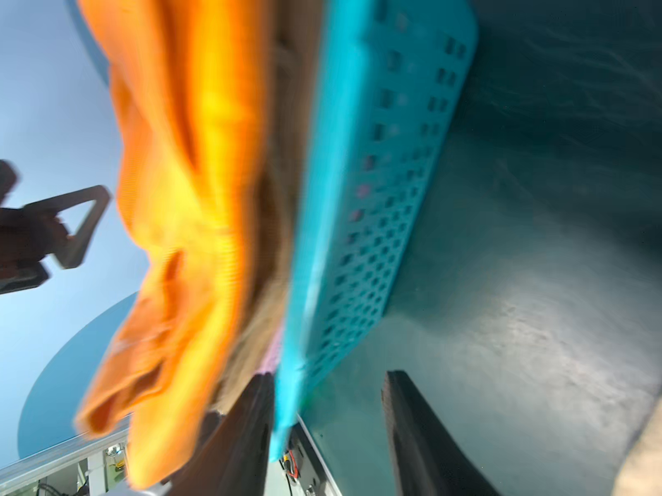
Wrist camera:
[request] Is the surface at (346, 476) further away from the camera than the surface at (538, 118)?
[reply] Yes
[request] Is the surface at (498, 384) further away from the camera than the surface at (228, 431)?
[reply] Yes
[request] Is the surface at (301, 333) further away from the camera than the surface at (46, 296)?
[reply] No
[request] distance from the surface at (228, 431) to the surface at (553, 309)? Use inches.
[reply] It comes to 5.3 in.
